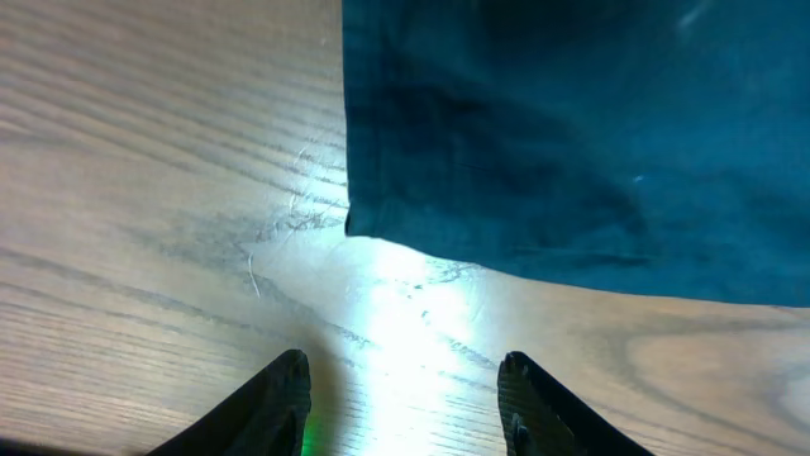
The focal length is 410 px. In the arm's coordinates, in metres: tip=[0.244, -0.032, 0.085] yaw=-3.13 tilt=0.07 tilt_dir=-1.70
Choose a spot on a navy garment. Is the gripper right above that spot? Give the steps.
Navy garment: pixel (580, 128)
Going straight down, the gripper lands at: (404, 223)
Offset right in the image ≈ 0.072 m
Offset up in the image ≈ 0.043 m
Image right, in the arm's axes = (cos(yaw), sin(yaw)) = (cos(-3.13), sin(-3.13)) = (-1.000, -0.012)
Image up, in the arm's axes = (-sin(yaw), cos(yaw)) = (0.012, -1.000)
Move = offset right × image right + offset up × image up = 0.072 × (-1.000, -0.012) + 0.043 × (0.012, -1.000) = (-0.071, -0.044) m
Target = tip + move = (0.244, -0.032) + (-0.071, -0.044) = (0.173, -0.076) m
Distance to move = √((-0.071)² + (-0.044)²) = 0.084 m
Lined up (within 0.02 m)? 0.084 ≥ 0.02, so no
